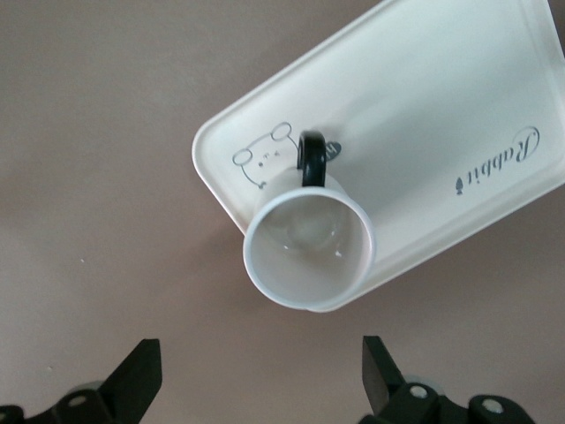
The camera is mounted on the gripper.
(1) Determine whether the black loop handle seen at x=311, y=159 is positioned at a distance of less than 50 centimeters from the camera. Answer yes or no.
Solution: yes
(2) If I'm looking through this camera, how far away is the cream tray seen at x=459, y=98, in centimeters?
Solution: about 29.2 centimeters
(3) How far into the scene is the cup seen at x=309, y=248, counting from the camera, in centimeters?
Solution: about 33.5 centimeters
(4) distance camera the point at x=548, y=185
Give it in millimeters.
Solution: about 321 millimeters
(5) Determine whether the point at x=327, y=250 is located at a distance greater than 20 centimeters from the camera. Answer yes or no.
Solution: yes
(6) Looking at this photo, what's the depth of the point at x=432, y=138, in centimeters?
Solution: about 30.4 centimeters
